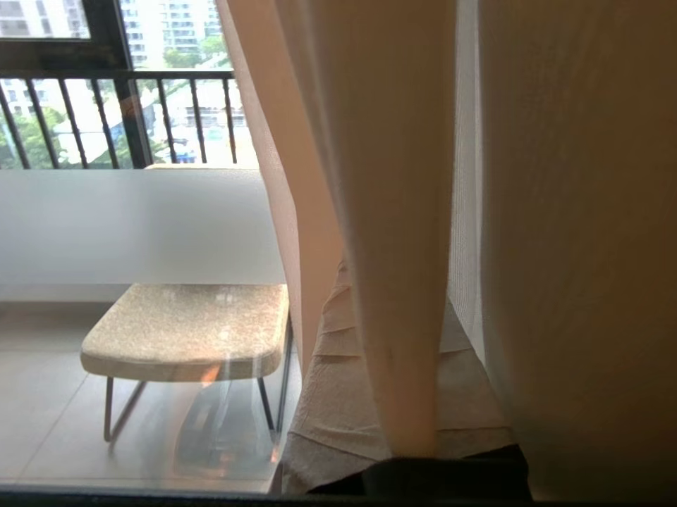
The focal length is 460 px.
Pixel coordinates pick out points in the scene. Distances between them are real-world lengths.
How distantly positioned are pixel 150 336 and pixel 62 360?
2.405 feet

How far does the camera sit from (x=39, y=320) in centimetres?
203.2

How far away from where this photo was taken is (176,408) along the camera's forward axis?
162.8cm

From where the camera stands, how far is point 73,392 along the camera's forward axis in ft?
5.581

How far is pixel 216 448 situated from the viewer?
1495 mm

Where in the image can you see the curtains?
(386,212)

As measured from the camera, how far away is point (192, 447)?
1495mm

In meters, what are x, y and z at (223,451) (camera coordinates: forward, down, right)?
(1.486, 0.661, -0.383)

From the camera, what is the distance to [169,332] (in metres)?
1.408

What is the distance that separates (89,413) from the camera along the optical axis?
1.621 metres

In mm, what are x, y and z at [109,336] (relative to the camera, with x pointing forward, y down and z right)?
(1382, 257, -704)

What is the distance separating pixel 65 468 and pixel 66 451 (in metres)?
0.070

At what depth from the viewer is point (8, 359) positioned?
1.839 m

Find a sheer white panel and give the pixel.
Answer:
(467, 212)
